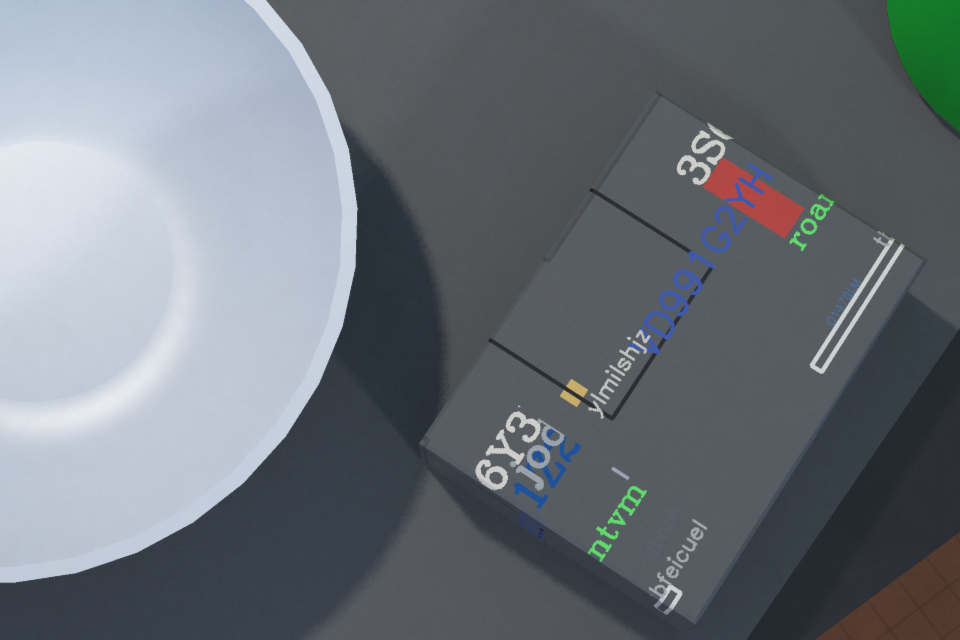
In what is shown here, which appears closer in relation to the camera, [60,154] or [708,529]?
[708,529]

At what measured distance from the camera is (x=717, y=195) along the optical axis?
17.69 inches

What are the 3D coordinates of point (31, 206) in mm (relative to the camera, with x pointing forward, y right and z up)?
(472, -96, 24)

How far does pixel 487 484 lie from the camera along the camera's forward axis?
0.437 meters

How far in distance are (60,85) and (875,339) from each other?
180 mm

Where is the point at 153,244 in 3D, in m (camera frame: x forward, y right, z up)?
(0.470, -0.069, 0.016)

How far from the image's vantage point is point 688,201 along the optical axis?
17.67 inches

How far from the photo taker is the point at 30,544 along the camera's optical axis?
0.433 meters

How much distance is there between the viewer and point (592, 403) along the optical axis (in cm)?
44.0

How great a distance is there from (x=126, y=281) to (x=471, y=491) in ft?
0.281

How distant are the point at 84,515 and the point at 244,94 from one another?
0.305 ft

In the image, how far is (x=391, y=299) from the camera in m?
0.472

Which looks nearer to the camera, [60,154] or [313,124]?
[313,124]

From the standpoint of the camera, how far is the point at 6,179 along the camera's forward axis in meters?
0.473

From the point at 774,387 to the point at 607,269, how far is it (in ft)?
0.134

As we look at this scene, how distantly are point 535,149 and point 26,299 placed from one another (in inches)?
4.45

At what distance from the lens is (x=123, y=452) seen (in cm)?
45.5

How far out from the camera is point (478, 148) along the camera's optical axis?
479mm

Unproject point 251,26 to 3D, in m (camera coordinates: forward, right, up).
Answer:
(0.449, -0.046, 0.060)

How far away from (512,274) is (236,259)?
0.193ft
